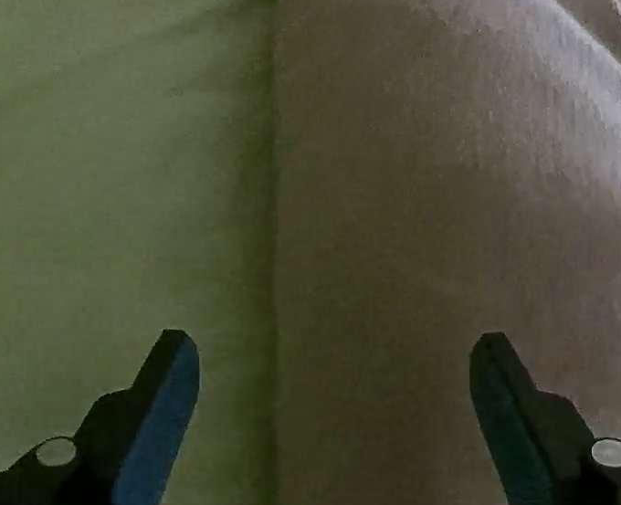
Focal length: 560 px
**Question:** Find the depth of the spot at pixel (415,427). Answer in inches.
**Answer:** The spot at pixel (415,427) sits about 5.7 in away.

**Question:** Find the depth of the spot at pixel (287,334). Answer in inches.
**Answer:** The spot at pixel (287,334) sits about 6.6 in away.

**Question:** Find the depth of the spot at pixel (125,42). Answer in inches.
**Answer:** The spot at pixel (125,42) sits about 7.1 in away.

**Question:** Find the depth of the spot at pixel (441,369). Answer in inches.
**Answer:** The spot at pixel (441,369) sits about 5.8 in away.

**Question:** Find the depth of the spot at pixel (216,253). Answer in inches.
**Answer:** The spot at pixel (216,253) sits about 7.1 in away.

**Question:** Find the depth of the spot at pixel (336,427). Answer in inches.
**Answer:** The spot at pixel (336,427) sits about 6.0 in away.

